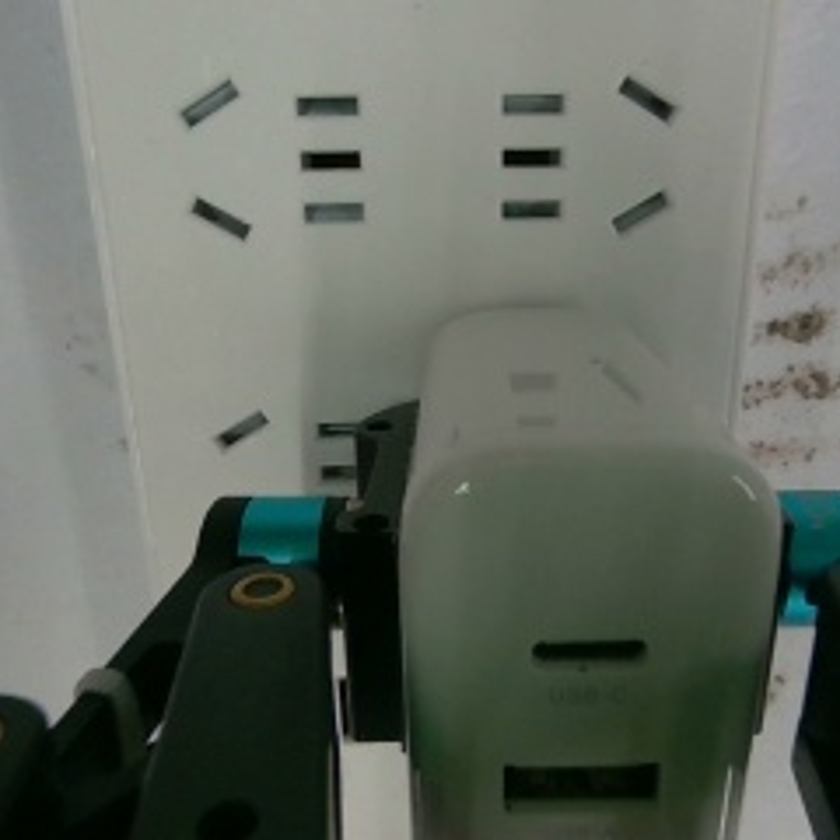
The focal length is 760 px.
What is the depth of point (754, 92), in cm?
9.5
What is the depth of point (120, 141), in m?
0.09
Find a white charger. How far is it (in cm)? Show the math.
Position in the image: (593, 523)
Edges: (400, 574), (775, 574)
Size in pixels = 775 - 400 = 375 px
Actual size ≈ 2.9 cm
Distance = focal length * actual size / size in pixels = 760 * 2.9 / 375 = 5.9 cm
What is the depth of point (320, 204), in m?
0.10
